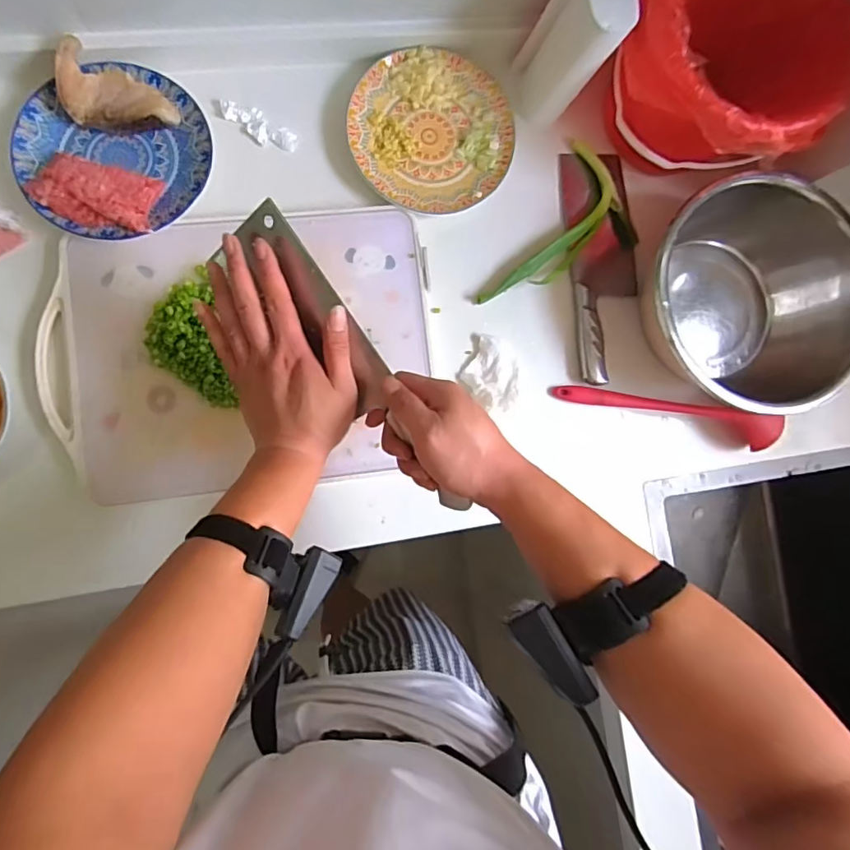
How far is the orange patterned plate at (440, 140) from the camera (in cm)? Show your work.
Endpoints: (346, 130), (515, 130)
Real size ≈ 20.8 cm
Apparent size = 515 - 346 = 169 px
Focal length ≈ 520 px
Distance from the camera = focal length · real size / apparent size = 520 · 20.8 / 169 = 64.0 cm
